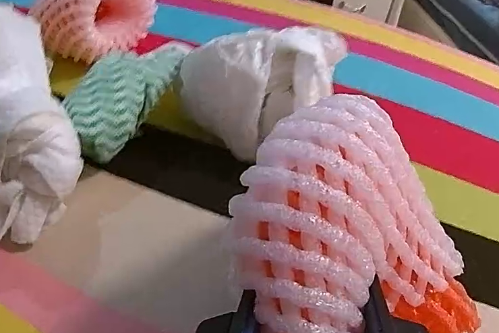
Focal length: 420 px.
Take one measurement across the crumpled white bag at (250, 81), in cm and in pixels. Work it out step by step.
Real size ≈ 7.9 cm
Edges: (199, 126), (313, 27)
Size in pixels = √((313 - 199)² + (126 - 27)²) = 151 px
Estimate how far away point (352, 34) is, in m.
0.38
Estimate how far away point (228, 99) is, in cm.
18.8
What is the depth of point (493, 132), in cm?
29.8
